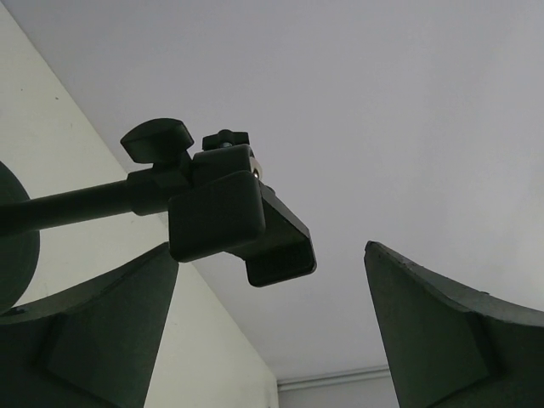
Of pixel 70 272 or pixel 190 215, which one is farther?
pixel 70 272

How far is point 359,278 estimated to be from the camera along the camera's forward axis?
2.022 feet

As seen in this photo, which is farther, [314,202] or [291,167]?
[314,202]

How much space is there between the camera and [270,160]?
39.2 cm

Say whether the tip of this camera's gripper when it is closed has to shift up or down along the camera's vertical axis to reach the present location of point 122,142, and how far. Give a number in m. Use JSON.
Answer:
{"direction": "up", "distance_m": 0.044}

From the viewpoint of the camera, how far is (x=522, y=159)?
1.389 ft

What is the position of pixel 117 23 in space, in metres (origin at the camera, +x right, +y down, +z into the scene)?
(-0.128, -0.152, 0.270)

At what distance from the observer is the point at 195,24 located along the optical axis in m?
0.277

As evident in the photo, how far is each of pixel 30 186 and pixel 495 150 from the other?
49.0cm

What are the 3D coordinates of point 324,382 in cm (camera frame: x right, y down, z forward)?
(15.6, 54.1, 103.4)

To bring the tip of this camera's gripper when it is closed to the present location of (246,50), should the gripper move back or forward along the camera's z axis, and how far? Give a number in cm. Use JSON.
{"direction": "forward", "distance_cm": 14.7}

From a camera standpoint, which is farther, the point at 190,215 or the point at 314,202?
the point at 314,202

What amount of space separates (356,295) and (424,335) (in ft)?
1.983

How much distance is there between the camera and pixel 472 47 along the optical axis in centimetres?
31.3

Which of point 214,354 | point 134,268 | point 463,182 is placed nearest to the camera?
point 134,268

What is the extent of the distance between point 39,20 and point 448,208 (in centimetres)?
52.0

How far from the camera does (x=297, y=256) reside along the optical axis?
0.172 m

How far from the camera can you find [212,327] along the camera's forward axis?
0.559 metres

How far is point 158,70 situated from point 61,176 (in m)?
0.126

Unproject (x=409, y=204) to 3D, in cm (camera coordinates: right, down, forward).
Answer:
(19.2, -0.7, 47.4)

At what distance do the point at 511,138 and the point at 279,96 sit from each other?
0.290 metres

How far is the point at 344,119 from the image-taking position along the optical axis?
36.0 centimetres

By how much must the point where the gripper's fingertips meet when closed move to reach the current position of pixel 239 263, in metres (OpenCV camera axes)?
(-0.055, 0.071, 0.394)

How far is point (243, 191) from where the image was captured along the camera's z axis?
119 mm

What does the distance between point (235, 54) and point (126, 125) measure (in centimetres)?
13.5

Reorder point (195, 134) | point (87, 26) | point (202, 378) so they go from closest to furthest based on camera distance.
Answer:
1. point (87, 26)
2. point (195, 134)
3. point (202, 378)

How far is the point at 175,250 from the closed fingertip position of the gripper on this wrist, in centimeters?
4.6
